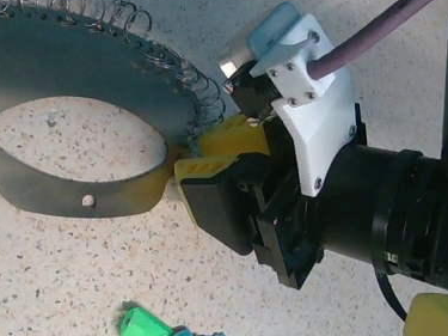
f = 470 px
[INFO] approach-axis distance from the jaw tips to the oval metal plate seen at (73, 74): 193 millimetres
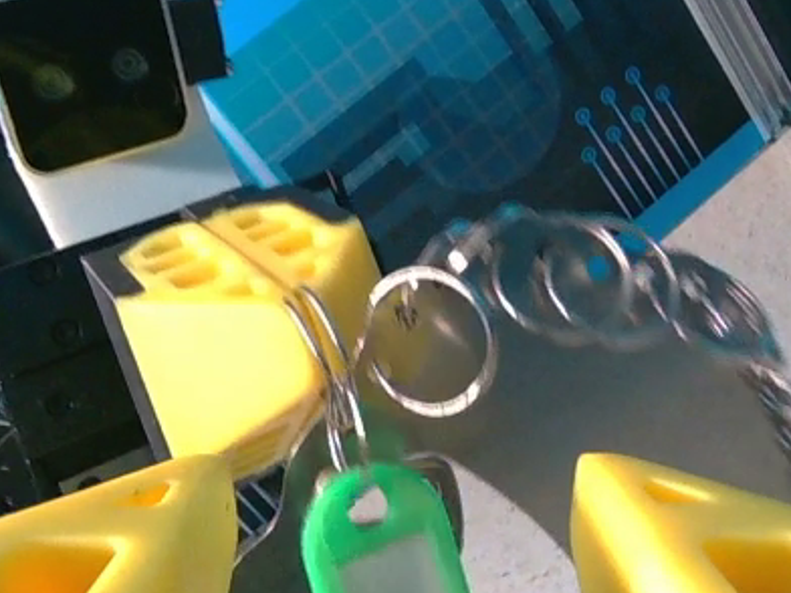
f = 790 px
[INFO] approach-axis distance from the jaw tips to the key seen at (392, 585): 18 millimetres
